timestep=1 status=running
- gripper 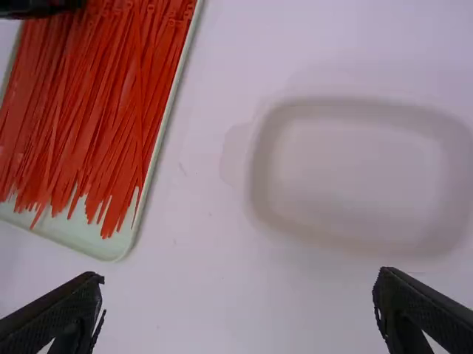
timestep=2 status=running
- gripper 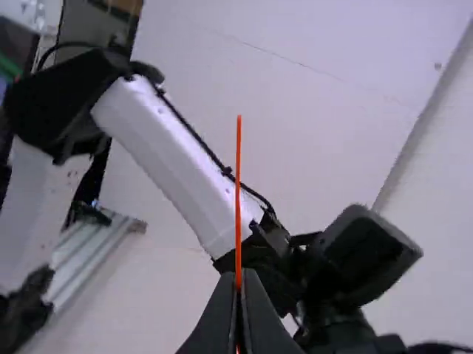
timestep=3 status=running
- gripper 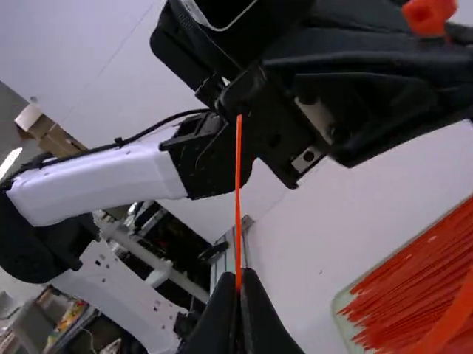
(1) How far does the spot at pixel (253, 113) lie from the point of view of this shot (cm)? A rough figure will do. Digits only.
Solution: 14
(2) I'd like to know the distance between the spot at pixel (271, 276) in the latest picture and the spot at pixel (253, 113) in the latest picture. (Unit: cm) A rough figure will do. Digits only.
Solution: 59
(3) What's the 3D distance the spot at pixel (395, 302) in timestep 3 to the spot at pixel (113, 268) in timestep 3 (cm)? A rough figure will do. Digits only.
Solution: 39
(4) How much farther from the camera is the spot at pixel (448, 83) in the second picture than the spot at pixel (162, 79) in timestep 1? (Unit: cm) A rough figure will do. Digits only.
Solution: 40
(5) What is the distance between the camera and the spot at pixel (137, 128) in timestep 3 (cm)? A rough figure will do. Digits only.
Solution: 79
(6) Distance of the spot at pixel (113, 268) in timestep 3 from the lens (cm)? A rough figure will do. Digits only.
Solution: 38
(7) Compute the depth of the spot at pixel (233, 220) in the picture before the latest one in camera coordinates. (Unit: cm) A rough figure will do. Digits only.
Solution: 25
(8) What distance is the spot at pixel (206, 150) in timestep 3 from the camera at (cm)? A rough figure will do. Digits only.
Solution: 23
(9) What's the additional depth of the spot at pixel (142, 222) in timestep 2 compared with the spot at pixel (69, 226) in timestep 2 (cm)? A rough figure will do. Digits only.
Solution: 14
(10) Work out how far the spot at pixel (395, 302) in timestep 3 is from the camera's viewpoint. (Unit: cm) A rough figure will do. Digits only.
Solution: 41
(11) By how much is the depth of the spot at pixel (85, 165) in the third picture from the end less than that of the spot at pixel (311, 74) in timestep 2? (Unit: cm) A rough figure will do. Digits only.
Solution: 38
